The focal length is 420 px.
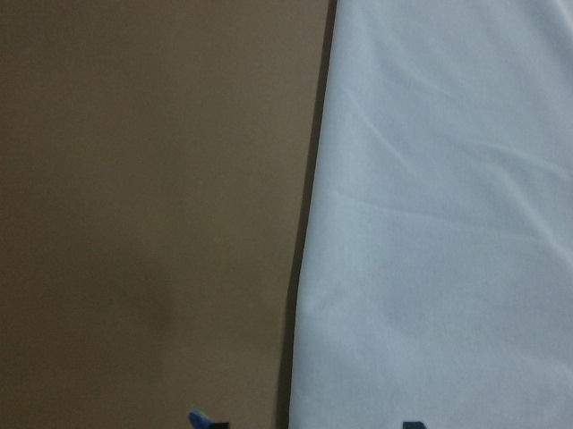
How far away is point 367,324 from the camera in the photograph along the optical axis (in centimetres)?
22.7

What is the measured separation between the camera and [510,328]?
0.255 metres

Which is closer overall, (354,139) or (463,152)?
(354,139)

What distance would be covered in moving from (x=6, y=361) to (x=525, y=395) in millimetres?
278

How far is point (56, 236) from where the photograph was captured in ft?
0.621

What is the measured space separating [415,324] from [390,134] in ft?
0.367

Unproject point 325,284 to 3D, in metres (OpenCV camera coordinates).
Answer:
(0.021, 0.036, 0.223)

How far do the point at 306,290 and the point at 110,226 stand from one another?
0.335 ft

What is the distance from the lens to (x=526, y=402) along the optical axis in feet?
0.821

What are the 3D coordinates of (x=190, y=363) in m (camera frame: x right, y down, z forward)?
(-0.046, 0.070, 0.199)

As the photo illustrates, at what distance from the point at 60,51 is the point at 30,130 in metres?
0.042

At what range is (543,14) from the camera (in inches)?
11.85

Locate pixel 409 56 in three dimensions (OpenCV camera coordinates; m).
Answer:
(0.077, -0.101, 0.261)

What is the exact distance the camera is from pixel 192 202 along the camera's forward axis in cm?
20.9

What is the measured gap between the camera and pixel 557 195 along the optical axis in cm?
28.1

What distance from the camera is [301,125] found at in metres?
0.233

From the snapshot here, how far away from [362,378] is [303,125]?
0.142m

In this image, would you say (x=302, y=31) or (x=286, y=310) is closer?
(x=286, y=310)

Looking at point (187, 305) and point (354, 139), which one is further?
point (354, 139)

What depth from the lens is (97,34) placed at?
207 mm

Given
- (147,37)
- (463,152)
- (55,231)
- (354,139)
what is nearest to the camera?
(55,231)

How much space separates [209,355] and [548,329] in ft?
0.697

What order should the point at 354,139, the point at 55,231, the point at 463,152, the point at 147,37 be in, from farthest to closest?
1. the point at 463,152
2. the point at 354,139
3. the point at 147,37
4. the point at 55,231
